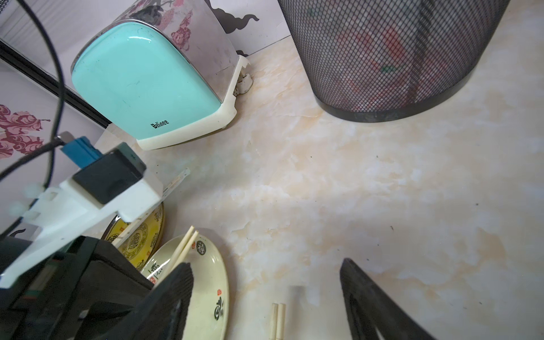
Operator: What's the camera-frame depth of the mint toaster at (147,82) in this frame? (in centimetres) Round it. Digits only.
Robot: 29
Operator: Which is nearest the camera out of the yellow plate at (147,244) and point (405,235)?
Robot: point (405,235)
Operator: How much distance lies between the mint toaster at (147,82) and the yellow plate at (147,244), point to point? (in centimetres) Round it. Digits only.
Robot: 23
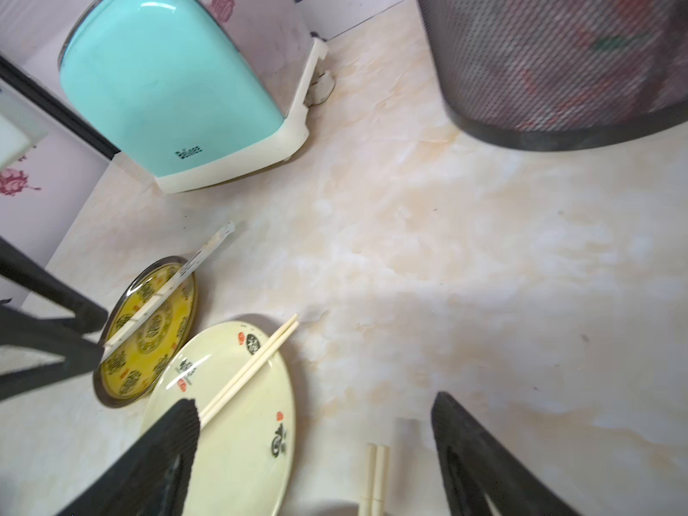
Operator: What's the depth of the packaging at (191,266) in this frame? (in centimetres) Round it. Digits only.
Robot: 29
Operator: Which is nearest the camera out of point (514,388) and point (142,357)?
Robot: point (514,388)
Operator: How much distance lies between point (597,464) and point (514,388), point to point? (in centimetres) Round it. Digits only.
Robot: 4
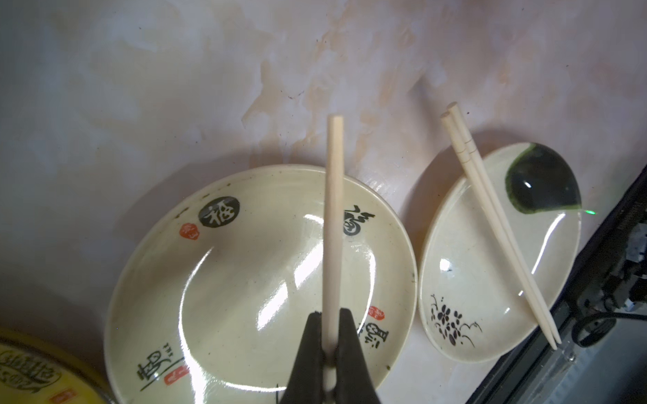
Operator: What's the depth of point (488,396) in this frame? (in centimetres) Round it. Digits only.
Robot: 22
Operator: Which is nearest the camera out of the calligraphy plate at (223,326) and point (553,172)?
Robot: calligraphy plate at (223,326)
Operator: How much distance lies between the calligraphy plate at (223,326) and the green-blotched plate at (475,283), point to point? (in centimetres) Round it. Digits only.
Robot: 18
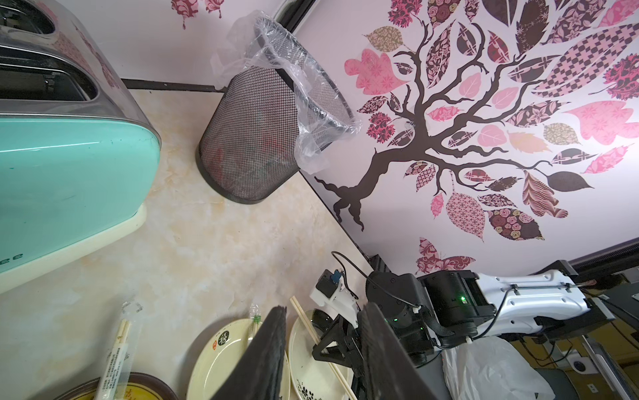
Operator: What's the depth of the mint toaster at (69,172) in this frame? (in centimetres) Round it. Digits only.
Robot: 17
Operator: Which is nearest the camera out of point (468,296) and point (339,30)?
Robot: point (468,296)
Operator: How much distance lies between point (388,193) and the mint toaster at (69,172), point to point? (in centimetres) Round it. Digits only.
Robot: 72
